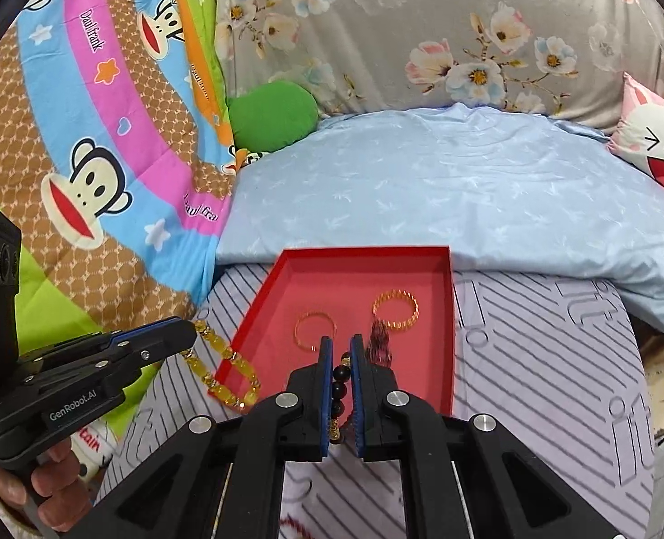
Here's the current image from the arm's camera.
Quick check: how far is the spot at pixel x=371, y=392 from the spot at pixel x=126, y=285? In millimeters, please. Just about 457 millimeters.
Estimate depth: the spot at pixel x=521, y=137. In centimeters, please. Approximately 61 centimeters.
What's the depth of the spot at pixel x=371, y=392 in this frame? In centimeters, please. The depth is 8 centimeters.
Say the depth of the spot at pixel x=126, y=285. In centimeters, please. Roughly 37 centimeters.
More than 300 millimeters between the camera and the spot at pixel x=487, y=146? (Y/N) Y
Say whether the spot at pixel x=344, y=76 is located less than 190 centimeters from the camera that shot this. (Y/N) Y
